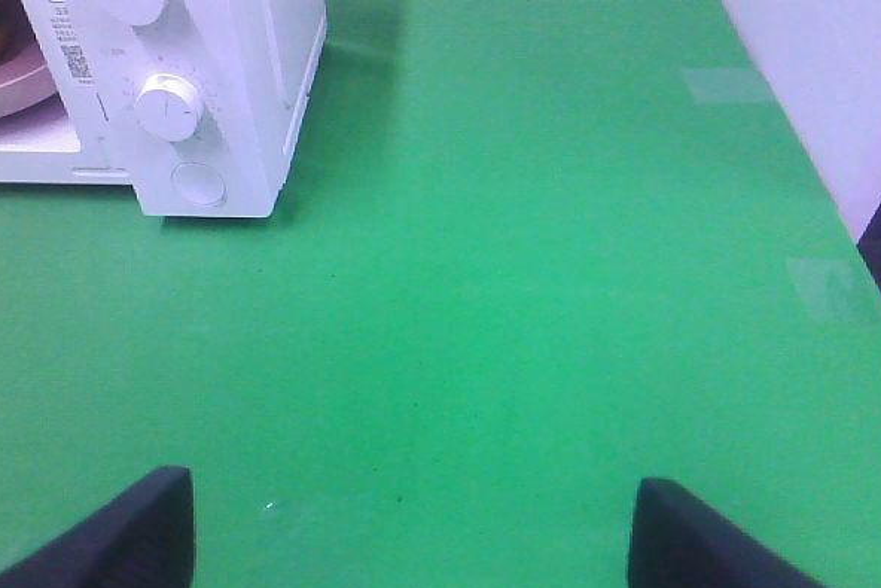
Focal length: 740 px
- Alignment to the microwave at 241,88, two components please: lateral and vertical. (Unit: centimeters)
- Correction is 9.9 cm left and 4.8 cm up.
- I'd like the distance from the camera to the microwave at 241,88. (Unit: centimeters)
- 44.6 cm from the camera.
